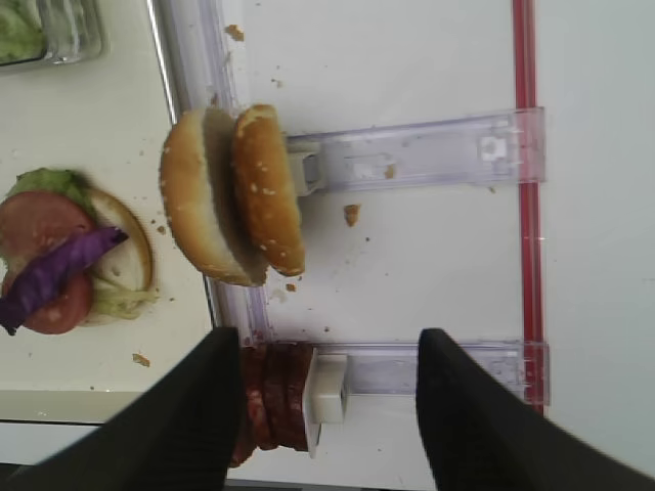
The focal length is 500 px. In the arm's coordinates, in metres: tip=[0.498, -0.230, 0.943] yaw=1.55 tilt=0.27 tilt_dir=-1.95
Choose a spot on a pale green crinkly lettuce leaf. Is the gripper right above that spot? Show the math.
Pale green crinkly lettuce leaf: pixel (64, 183)
Going straight down, the gripper lands at: (405, 204)
Offset right in the image ≈ -0.200 m
Offset up in the image ≈ 0.005 m
Image right, in the arm's axes = (cos(yaw), sin(yaw)) = (cos(1.55), sin(1.55)) = (0.021, 1.000)
Image up, in the arm's axes = (-sin(yaw), cos(yaw)) = (-1.000, 0.021)
Move = offset right · image right + offset up · image up = -0.200 · (0.021, 1.000) + 0.005 · (-1.000, 0.021) = (-0.009, -0.200) m
Target = tip + move = (0.498, -0.230) + (-0.009, -0.200) = (0.489, -0.430) m
Length of the move = √((-0.009)² + (-0.200)²) = 0.200 m
Lined up (within 0.02 m)? 0.200 ≥ 0.02, so no
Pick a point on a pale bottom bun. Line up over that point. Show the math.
Pale bottom bun: pixel (197, 184)
Going straight down, the gripper lands at: (405, 204)
Offset right in the image ≈ -0.077 m
Offset up in the image ≈ 0.024 m
Image right, in the arm's axes = (cos(yaw), sin(yaw)) = (cos(1.55), sin(1.55)) = (0.021, 1.000)
Image up, in the arm's axes = (-sin(yaw), cos(yaw)) = (-1.000, 0.021)
Move = offset right · image right + offset up · image up = -0.077 · (0.021, 1.000) + 0.024 · (-1.000, 0.021) = (-0.026, -0.076) m
Target = tip + move = (0.498, -0.230) + (-0.026, -0.076) = (0.472, -0.306) m
Length of the move = √((-0.026)² + (-0.076)²) = 0.080 m
Lined up before moving (within 0.02 m)? 0.080 ≥ 0.02, so no
